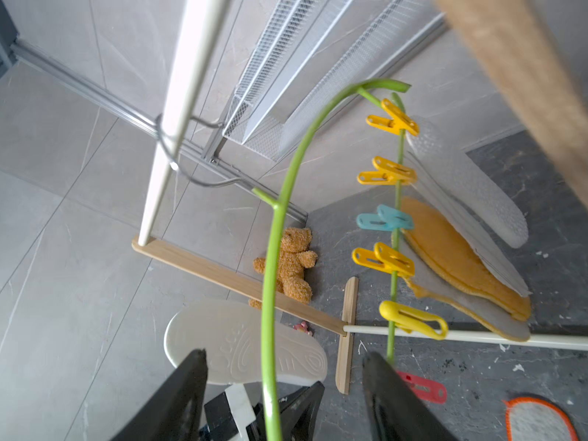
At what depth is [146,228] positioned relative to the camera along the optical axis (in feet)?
0.997

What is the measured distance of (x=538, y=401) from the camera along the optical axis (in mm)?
292

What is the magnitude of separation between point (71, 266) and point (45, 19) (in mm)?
534

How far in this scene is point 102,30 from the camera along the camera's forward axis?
1.694 ft

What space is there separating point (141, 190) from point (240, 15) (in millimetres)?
536

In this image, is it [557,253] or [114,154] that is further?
[114,154]

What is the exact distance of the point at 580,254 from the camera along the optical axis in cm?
31.7

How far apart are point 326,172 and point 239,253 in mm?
389

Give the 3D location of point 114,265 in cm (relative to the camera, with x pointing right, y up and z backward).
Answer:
(-49.0, -11.6, -65.6)

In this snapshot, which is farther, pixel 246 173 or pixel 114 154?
pixel 246 173

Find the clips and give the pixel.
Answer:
[387,175]

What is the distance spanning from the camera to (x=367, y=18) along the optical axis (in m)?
0.374

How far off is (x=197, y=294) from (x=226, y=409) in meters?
0.548

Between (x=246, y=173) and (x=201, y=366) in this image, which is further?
(x=246, y=173)

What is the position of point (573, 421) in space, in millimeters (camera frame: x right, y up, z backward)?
(297, -200, -272)

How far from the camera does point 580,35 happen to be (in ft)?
1.076

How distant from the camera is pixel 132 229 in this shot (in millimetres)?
696

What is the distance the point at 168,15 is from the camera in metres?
0.451
